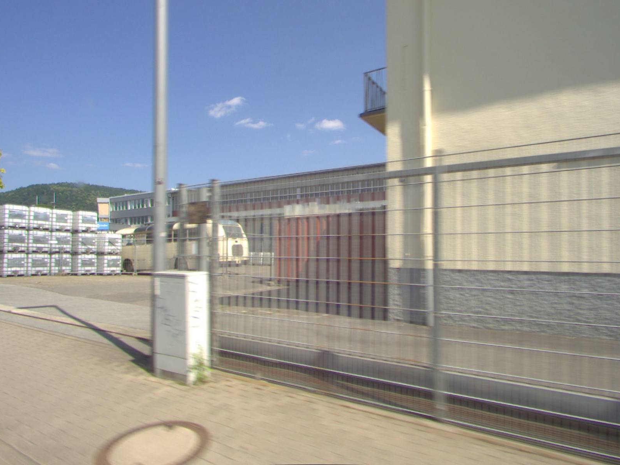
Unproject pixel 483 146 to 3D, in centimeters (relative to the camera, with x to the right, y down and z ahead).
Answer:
(286, -136, 626)

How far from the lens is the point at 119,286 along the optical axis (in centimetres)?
1399

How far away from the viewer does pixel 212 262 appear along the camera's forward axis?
171 inches

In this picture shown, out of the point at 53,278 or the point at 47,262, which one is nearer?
the point at 53,278

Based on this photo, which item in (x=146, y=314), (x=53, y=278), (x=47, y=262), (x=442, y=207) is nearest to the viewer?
(x=442, y=207)

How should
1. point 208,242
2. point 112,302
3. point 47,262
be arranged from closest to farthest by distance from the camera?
point 208,242 → point 112,302 → point 47,262

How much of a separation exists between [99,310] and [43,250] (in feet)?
50.1

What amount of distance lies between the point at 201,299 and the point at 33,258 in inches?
795

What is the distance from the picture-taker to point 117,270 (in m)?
21.7

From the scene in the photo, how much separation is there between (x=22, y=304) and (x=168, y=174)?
24.5 feet

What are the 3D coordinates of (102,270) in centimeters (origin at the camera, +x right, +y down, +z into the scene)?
(-1149, 204, 2122)

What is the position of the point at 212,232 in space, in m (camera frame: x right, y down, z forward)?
(-1.10, 0.00, 4.33)

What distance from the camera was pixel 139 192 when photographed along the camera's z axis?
8036 cm

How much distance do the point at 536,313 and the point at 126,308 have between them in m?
8.73

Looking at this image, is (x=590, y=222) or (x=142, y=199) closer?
(x=590, y=222)

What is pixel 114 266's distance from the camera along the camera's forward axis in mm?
21663

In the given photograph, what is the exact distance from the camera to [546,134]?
580 cm

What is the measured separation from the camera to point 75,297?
11.1 m

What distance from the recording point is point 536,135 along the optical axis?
5.86 meters

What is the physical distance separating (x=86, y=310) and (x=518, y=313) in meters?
8.95

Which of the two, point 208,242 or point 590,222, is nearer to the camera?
point 208,242

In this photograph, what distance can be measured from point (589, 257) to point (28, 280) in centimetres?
1853

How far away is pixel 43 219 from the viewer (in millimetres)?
19905
